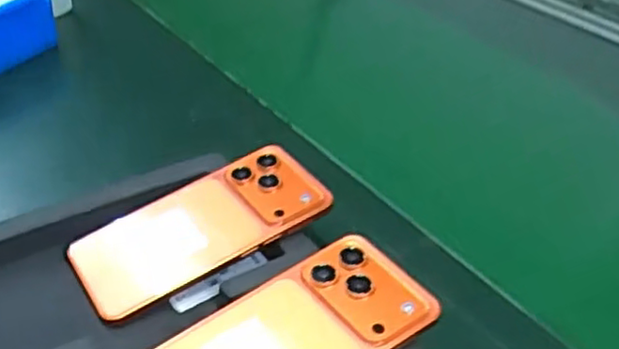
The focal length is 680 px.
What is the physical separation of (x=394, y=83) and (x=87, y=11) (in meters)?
0.582

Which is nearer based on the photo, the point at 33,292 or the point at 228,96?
the point at 33,292

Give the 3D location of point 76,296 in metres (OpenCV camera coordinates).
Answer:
(-0.143, 0.075, 0.396)

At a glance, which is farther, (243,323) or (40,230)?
(40,230)

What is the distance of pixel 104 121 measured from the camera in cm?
62.6

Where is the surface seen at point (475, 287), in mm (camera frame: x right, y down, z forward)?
(105, 73, 453)

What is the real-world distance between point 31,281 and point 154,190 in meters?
0.105

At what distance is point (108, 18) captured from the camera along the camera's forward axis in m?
0.771

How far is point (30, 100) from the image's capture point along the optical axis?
632 mm

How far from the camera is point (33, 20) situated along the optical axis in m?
0.647

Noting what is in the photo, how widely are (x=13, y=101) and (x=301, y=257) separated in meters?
0.366

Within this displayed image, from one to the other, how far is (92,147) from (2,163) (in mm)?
81

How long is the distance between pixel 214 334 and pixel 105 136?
0.306 metres

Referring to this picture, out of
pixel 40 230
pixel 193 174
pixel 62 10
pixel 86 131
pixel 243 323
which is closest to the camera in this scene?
pixel 243 323

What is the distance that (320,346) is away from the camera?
35.9cm

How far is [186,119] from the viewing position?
63.2 centimetres

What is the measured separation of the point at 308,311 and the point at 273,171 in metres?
0.118

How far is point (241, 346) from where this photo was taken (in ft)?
1.176

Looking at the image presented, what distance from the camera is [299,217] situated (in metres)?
0.430

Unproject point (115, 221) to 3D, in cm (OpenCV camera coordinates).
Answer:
(-13.0, 3.1, 43.8)

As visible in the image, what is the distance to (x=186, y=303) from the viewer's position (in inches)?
15.90

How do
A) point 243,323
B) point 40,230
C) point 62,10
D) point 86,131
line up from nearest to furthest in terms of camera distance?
point 243,323
point 40,230
point 86,131
point 62,10

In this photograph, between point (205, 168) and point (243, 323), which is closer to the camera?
point (243, 323)
